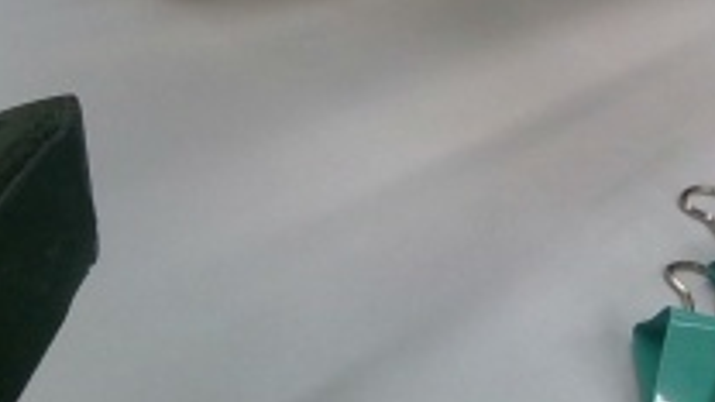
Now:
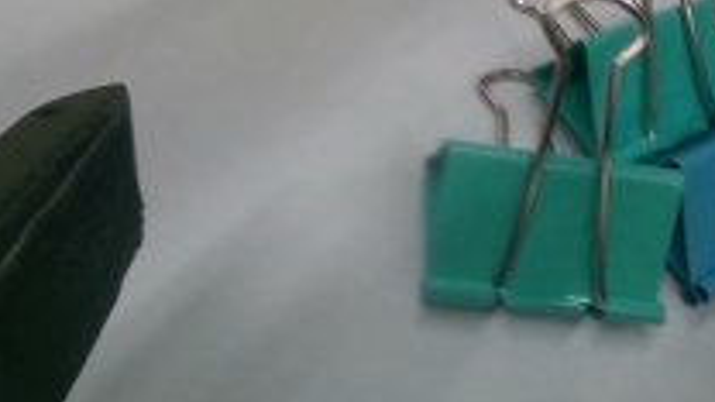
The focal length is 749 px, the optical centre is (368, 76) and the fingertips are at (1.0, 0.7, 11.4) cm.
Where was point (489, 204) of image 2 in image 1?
[700, 365]
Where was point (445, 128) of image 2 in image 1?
[643, 304]
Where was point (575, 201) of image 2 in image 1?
out of view
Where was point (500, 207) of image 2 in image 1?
[709, 368]
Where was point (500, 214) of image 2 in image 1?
[709, 374]
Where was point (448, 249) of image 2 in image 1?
[668, 398]
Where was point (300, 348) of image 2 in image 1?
out of view
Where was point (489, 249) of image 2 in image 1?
out of view
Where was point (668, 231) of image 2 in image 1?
out of view
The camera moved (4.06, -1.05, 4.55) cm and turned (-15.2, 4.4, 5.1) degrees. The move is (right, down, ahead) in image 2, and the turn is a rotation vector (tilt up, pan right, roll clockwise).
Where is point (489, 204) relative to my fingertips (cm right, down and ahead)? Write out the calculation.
Match in image 1: (700, 365)
Lens distortion: small
Corrected for the turn = (700, 365) rotated by (15.2, -4.4, -5.1) degrees = (630, 123)
Shift in x = 630 - 489 = 141 px
Pixels from centre = 630 - 368 = 262 px
Depth = (focal length * move right - pixels from centre * move ahead) / shift = (749 * 4.06 - 262 * 4.55) / 141 = (3040.94 - 1192.1) / 141 = 1848.84 / 141 = 13.1 cm
Right of the camera = (x - centre x) * depth / focal length = (489 - 368) * 13.1 / 749 = 2.1 cm
Down from the camera = (y - centre y) * depth / focal length = (204 - 76) * 13.1 / 749 = 2.2 cm
From the fingertips = (right, down, depth) - fingertips = (2.1, 2.2, 13.1) - (1.0, 0.7, 11.4) = (1.1, 1.5, 1.7) cm
Would closing now pinch that exact spot? no
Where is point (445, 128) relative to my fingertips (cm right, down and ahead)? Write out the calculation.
Match in image 1: (643, 304)
Lens distortion: small
Corrected for the turn = (643, 304) rotated by (15.2, -4.4, -5.1) degrees = (579, 75)
Shift in x = 579 - 445 = 134 px
Pixels from centre = 579 - 368 = 211 px
Depth = (focal length * move right - pixels from centre * move ahead) / shift = (749 * 4.06 - 211 * 4.55) / 134 = (3040.94 - 960.05) / 134 = 2080.89 / 134 = 15.5 cm
Right of the camera = (x - centre x) * depth / focal length = (445 - 368) * 15.5 / 749 = 1.6 cm
Down from the camera = (y - centre y) * depth / focal length = (128 - 76) * 15.5 / 749 = 1.1 cm
From the fingertips = (right, down, depth) - fingertips = (1.6, 1.1, 15.5) - (1.0, 0.7, 11.4) = (0.6, 0.4, 4.1) cm
Would closing now pinch that exact spot? no
